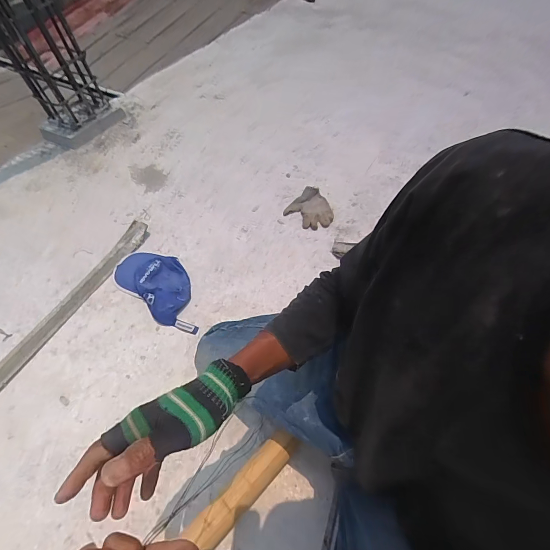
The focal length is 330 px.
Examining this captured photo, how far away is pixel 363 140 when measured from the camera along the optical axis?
4.461 feet

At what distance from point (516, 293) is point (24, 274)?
1.192 m

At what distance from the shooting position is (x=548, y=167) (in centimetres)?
21.0

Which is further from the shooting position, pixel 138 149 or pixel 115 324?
pixel 138 149

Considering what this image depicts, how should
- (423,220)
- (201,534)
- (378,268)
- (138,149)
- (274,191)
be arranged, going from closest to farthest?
1. (423,220)
2. (378,268)
3. (201,534)
4. (274,191)
5. (138,149)

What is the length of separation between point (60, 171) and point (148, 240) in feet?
1.791

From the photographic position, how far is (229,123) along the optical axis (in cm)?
145.8

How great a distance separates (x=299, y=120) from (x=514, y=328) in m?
1.487

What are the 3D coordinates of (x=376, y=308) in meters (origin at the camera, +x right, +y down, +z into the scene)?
(0.101, 0.034, 0.326)

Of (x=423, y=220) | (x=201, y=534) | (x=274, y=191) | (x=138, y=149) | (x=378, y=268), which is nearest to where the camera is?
(x=423, y=220)

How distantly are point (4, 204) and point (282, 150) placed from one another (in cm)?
103.5

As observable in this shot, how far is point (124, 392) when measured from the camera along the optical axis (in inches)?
30.68

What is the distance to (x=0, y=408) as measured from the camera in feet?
2.501

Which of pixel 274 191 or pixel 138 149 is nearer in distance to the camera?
pixel 274 191

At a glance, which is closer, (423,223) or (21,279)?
(423,223)

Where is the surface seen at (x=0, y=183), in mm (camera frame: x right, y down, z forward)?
(-1048, -349, 1246)

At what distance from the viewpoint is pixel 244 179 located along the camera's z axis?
1.203 meters

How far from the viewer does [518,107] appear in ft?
4.879

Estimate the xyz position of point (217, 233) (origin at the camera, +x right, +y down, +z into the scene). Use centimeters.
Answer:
(-18.4, -13.2, 104.7)

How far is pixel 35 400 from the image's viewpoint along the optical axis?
0.769 metres

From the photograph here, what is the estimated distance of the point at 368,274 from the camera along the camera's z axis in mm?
328

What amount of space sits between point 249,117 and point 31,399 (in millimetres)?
1314

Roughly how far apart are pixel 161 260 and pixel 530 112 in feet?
5.712
